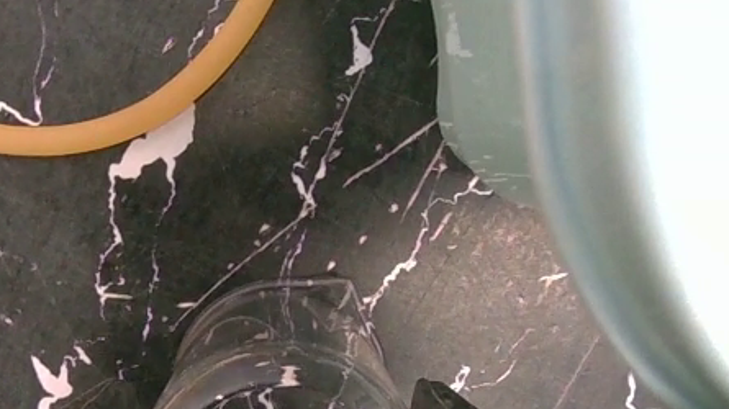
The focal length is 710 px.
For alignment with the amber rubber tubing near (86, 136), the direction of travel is left.
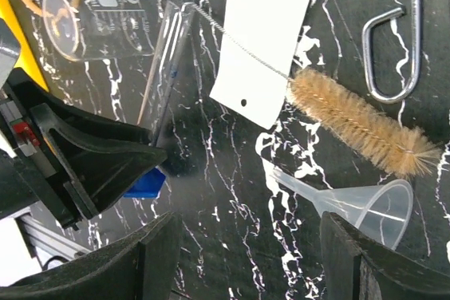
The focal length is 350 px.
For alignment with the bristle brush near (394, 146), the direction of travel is right.
